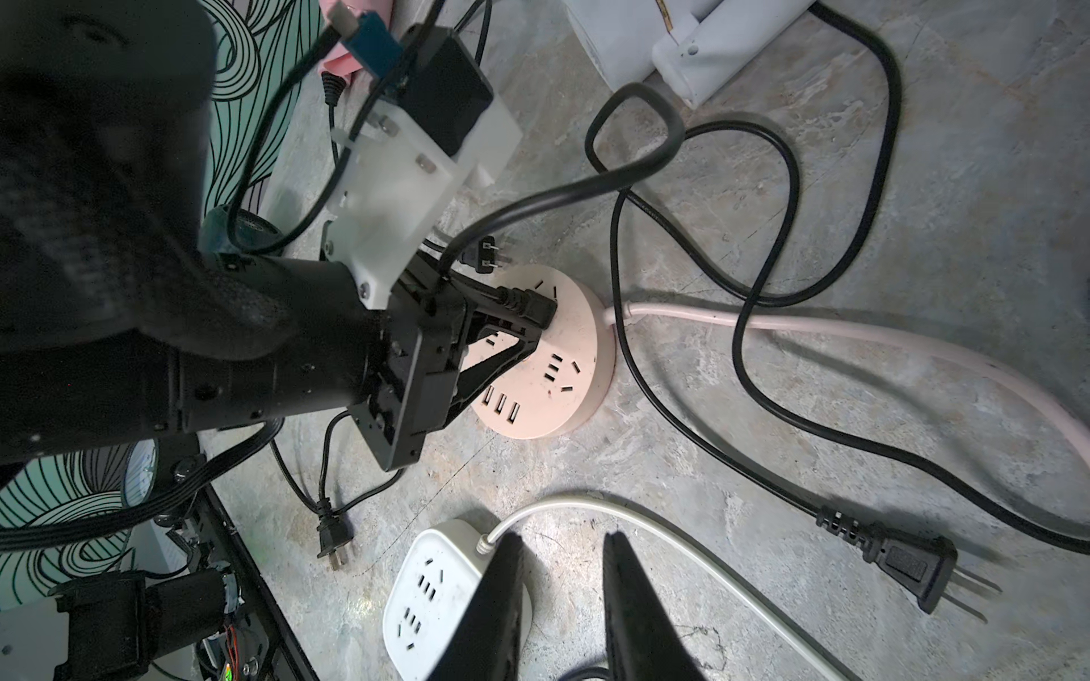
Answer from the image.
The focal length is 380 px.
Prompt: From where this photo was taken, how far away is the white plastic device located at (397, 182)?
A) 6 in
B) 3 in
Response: A

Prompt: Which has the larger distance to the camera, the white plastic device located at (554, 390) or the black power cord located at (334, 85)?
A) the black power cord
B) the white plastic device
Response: A

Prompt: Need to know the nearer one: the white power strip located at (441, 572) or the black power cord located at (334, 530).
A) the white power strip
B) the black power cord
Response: A

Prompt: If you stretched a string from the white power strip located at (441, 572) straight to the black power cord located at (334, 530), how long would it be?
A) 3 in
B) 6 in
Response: B

